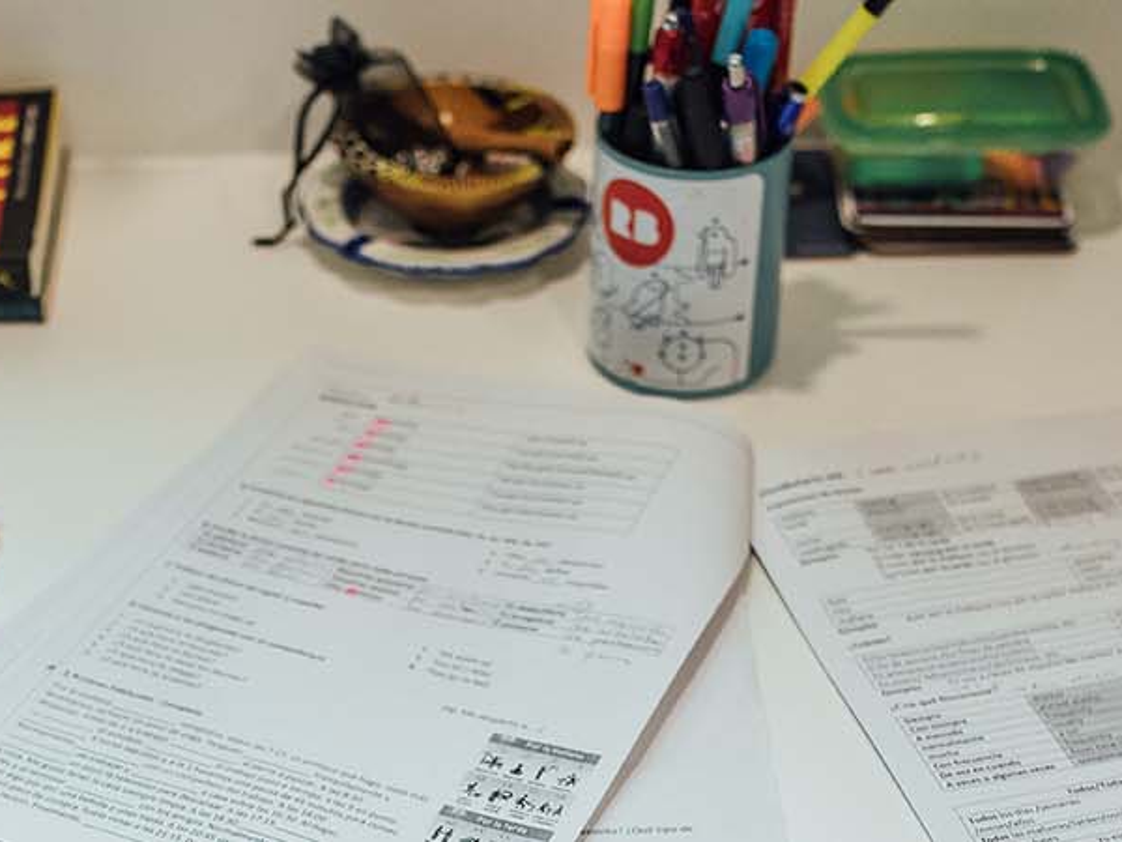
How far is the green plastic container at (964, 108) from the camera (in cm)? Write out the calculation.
Edge pixels: (816, 119), (1112, 119)
Physical size parallel to the image plane: about 13.5 cm
Size in pixels = 1112 - 816 = 296 px
Focal length: about 2420 px
Depth = focal length * physical size / size in pixels = 2420 * 13.5 / 296 = 110.4 cm
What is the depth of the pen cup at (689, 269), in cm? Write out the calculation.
Edge pixels: (687, 170), (687, 398)
Physical size parallel to the image plane: about 9.1 cm
Size in pixels = 398 - 170 = 228 px
Depth = focal length * physical size / size in pixels = 2420 * 9.1 / 228 = 96.6 cm
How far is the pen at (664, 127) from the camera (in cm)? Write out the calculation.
Edge pixels: (655, 76), (670, 167)
Physical size parallel to the image plane: about 3.5 cm
Size in pixels = sqrt((670 - 655)^2 + (167 - 76)^2) = 92 px
Depth = focal length * physical size / size in pixels = 2420 * 3.5 / 92 = 92.1 cm
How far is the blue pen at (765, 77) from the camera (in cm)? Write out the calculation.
Edge pixels: (760, 26), (771, 143)
Physical size parallel to the image plane: about 4.5 cm
Size in pixels = sqrt((771 - 760)^2 + (143 - 26)^2) = 118 px
Depth = focal length * physical size / size in pixels = 2420 * 4.5 / 118 = 92.3 cm
